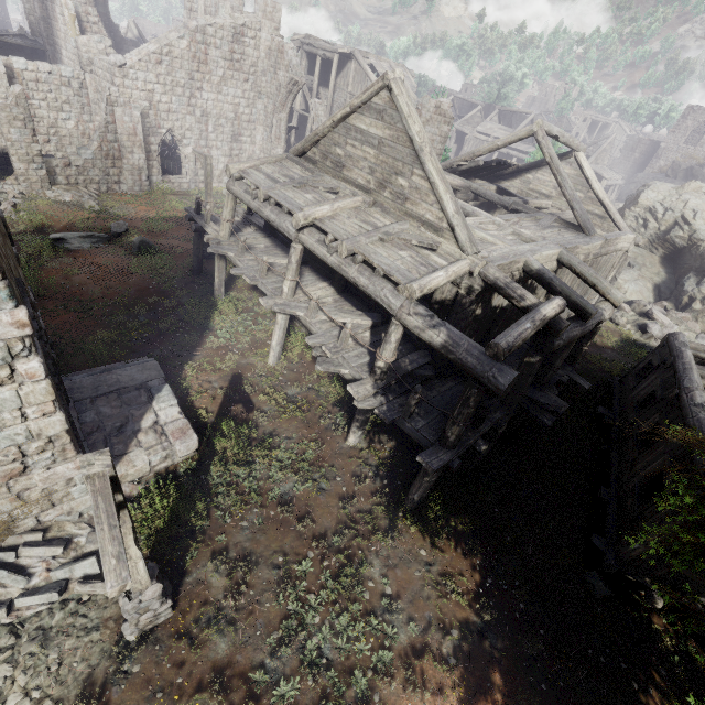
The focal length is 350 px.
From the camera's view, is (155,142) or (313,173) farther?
(155,142)

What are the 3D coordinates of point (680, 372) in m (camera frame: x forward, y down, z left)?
(11.05, 0.64, -10.27)

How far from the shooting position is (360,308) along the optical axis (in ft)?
39.1

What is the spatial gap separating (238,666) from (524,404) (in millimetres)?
8688

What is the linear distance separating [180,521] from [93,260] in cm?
1379

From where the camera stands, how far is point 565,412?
537 inches

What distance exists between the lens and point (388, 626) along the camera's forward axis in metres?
7.26

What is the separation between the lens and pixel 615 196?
4366 cm

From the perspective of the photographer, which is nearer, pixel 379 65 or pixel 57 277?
pixel 57 277

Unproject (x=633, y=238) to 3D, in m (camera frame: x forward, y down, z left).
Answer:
(17.28, -5.59, -13.80)

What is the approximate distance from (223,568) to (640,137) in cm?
7452

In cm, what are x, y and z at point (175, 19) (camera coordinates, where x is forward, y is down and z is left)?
(5284, -4995, 2650)

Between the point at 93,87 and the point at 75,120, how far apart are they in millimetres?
2453

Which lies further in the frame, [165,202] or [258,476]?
[165,202]

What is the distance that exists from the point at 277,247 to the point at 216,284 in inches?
123

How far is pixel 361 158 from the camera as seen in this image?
35.9 feet

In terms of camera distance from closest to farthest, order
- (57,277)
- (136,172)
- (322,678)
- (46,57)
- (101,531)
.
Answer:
(101,531) < (322,678) < (57,277) < (136,172) < (46,57)

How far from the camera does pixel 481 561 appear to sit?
862cm

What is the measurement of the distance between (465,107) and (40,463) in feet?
230

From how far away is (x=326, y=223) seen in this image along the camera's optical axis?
10008 millimetres

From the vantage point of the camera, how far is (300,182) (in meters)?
11.6

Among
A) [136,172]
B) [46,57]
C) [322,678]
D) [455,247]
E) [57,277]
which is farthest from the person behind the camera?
[46,57]

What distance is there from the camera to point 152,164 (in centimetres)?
2361
